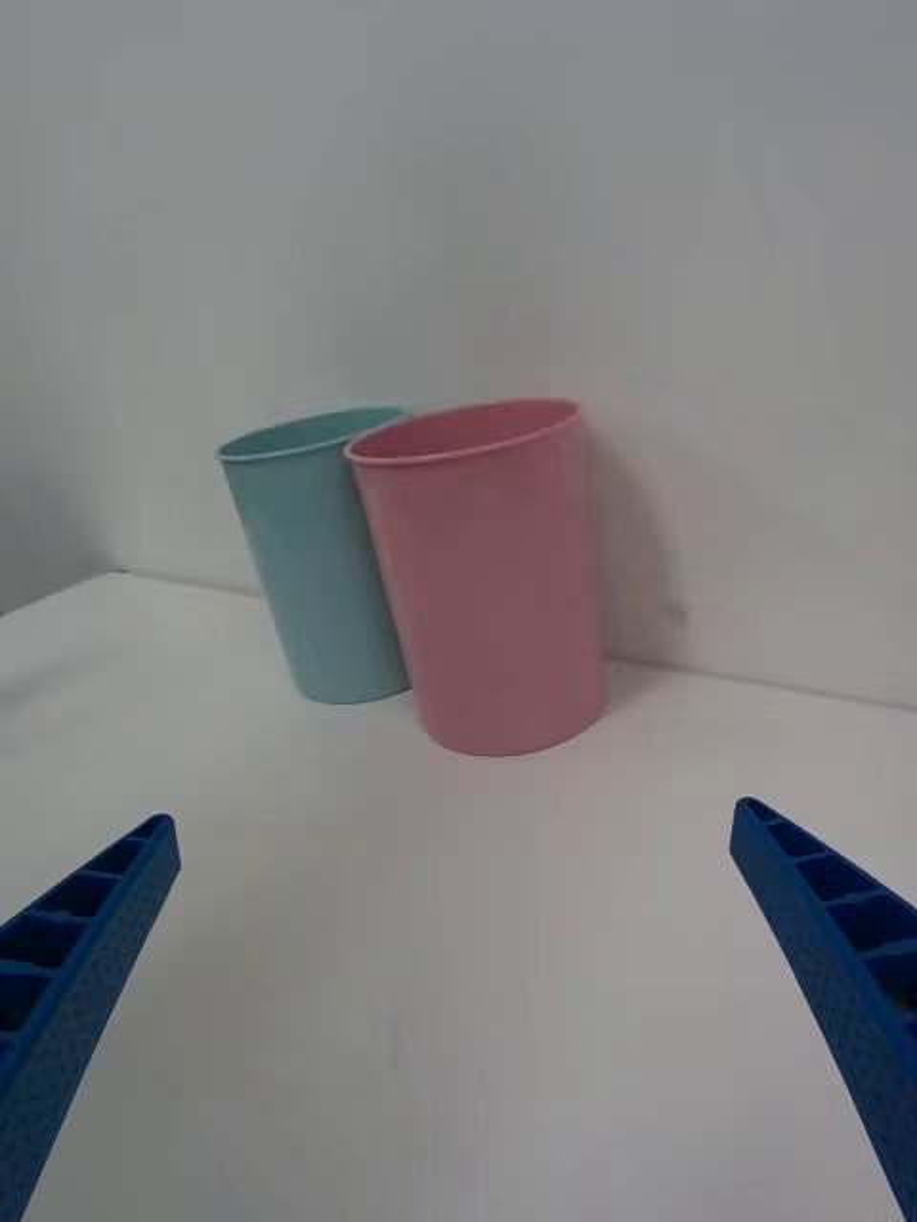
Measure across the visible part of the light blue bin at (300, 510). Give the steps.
True span ≈ 25.5 cm
Edge pixels: (311, 419), (313, 700)
Apparent span = √((313 − 311)² + (700 − 419)²) = 281 px
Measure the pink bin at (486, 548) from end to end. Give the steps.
True span ≈ 26.7 cm
Edge pixels: (460, 407), (501, 754)
Apparent span = √((501 − 460)² + (754 − 407)²) = 349 px
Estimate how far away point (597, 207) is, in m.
0.48
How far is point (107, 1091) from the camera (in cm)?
35.0
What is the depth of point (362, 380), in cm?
67.1
